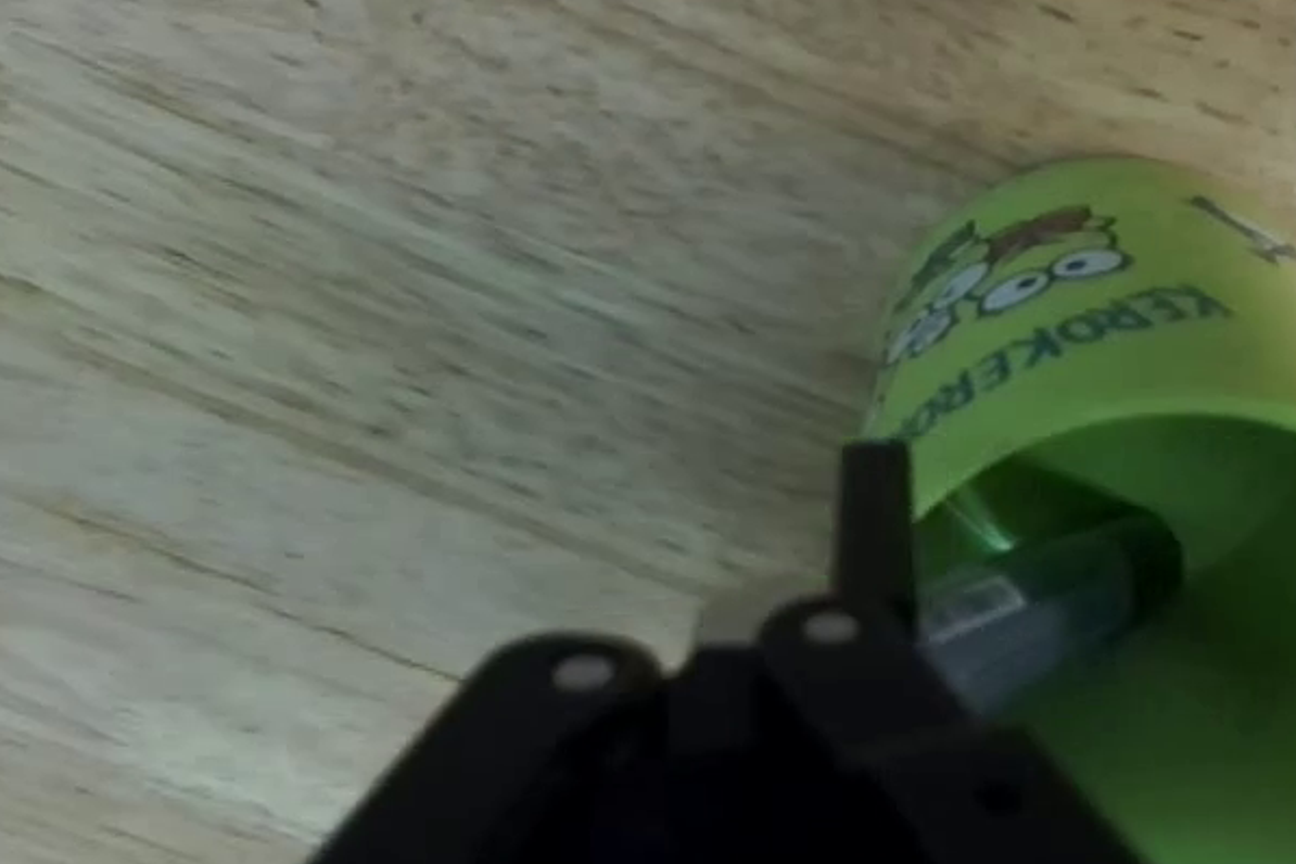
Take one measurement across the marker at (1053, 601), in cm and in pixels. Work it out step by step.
Actual size ≈ 2.3 cm
Edge pixels: (1018, 545), (1088, 657)
Apparent size = √((1088 − 1018)² + (657 − 545)²) = 132 px
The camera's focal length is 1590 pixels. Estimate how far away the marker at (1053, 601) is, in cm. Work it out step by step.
Distance from the camera = focal length × actual size ÷ apparent size = 1590 × 2.3 ÷ 132 = 27.7 cm
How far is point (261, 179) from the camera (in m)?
0.28
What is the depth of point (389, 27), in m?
0.27
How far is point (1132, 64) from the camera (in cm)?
26.3
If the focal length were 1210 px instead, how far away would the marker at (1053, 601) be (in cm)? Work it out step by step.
Distance from the camera = focal length × actual size ÷ apparent size = 1210 × 2.3 ÷ 132 = 21.1 cm
